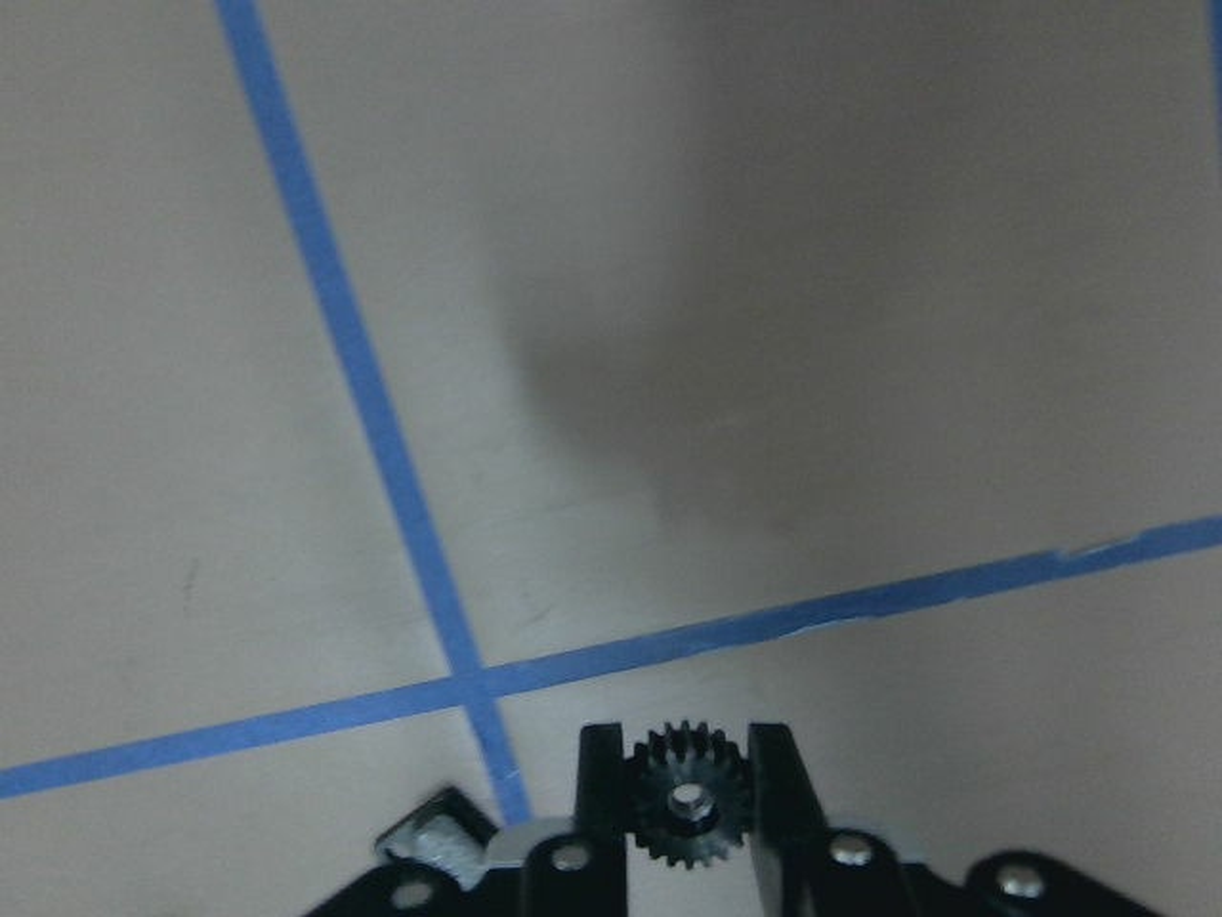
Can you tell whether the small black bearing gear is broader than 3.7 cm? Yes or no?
no
